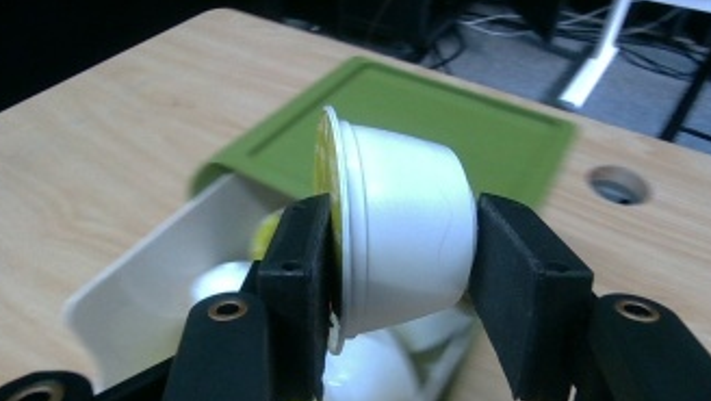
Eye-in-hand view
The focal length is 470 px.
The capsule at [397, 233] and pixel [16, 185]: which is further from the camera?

pixel [16, 185]

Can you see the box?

Yes

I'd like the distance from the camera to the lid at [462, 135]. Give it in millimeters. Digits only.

240

